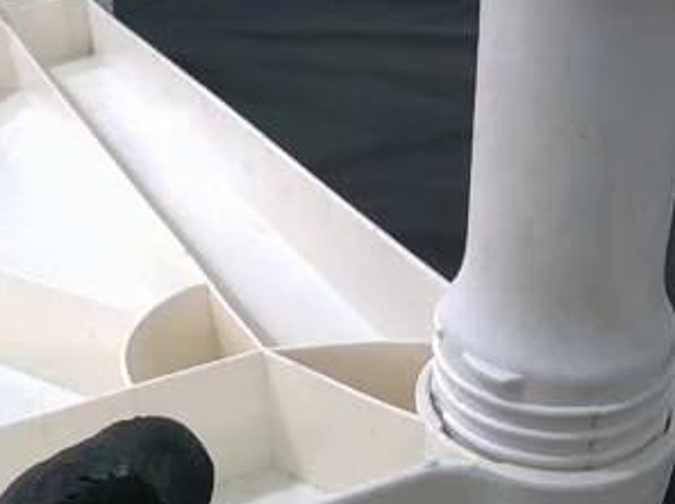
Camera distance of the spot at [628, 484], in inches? 7.0 inches or so.
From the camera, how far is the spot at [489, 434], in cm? Estimated at 18.1 centimeters.
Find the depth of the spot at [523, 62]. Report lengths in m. Looks like 0.154 meters.
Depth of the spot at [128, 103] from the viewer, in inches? The camera is 18.4 inches from the spot at [128, 103].
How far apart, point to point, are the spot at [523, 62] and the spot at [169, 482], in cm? approx 9.5 centimeters
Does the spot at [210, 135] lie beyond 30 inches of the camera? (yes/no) no
